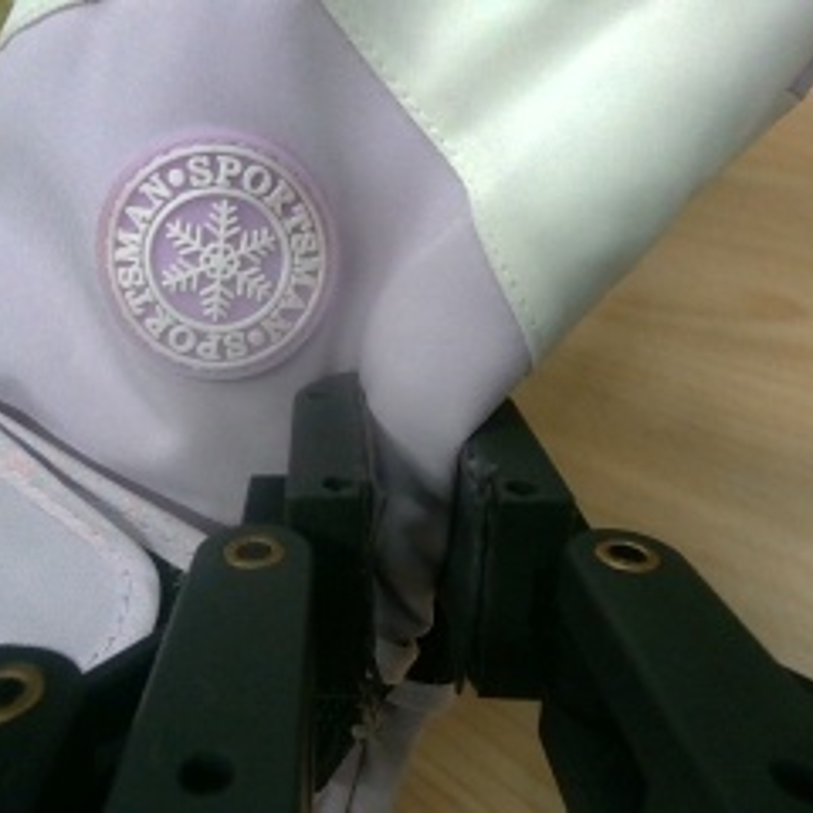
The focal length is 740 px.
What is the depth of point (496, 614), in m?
0.08
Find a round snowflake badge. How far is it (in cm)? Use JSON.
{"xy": [218, 259], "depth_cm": 8.8}
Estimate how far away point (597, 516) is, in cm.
20.1
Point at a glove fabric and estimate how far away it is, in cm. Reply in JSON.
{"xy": [418, 509], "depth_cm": 9.4}
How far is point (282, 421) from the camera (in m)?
0.10
